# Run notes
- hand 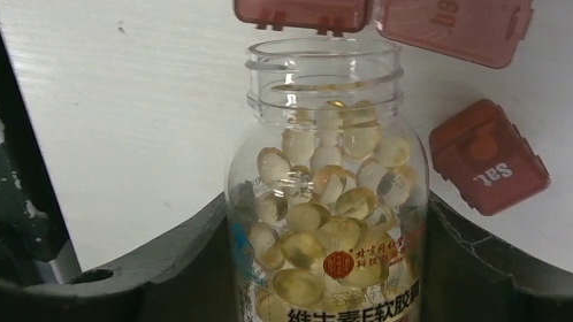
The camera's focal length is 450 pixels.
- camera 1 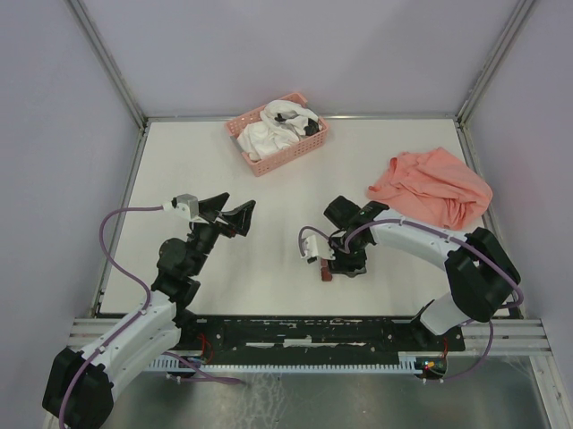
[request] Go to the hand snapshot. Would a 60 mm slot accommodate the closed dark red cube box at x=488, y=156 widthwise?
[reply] yes
